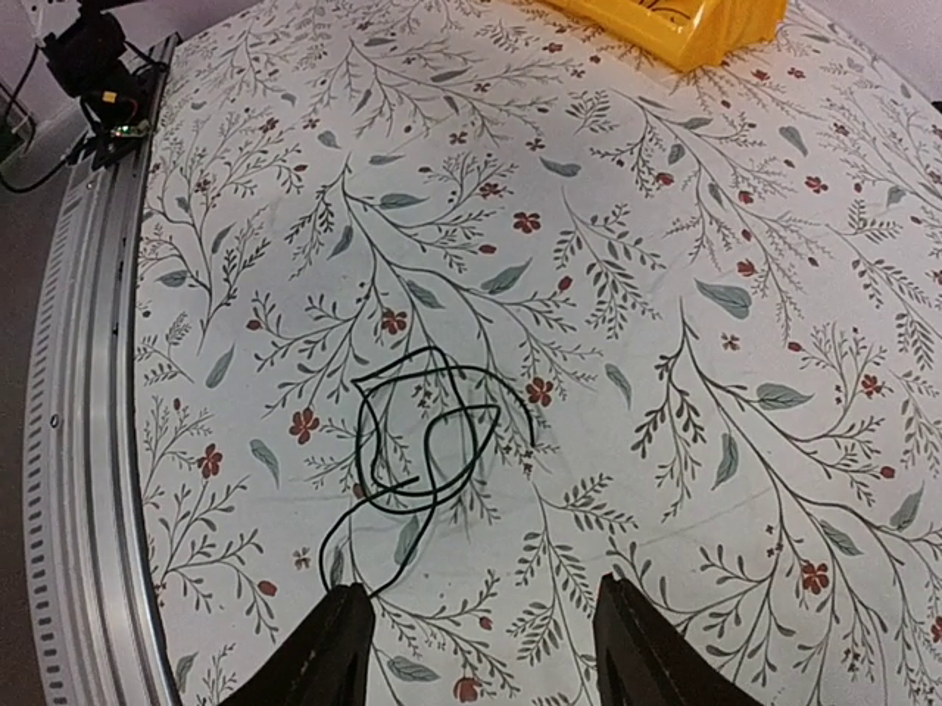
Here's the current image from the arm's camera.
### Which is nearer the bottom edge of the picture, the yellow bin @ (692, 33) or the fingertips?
The fingertips.

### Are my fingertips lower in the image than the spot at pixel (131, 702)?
No.

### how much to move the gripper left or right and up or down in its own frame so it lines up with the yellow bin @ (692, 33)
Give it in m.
Right 0.15 metres / up 0.17 metres.

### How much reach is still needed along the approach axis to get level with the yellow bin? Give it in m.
0.29 metres.

